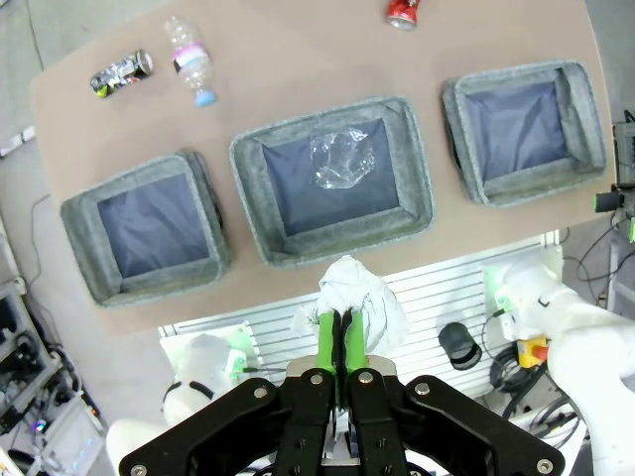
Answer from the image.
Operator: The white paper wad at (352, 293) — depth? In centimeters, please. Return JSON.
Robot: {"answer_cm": 15.4}
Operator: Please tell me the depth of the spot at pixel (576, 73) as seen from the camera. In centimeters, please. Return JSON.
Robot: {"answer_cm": 48.1}
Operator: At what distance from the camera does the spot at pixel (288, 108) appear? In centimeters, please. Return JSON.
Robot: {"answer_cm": 57.1}
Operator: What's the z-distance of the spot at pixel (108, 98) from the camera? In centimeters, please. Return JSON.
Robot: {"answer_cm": 55.5}
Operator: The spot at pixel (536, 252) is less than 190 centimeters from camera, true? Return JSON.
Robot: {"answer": true}
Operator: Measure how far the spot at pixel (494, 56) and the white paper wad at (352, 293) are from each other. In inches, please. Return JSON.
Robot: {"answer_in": 24.0}
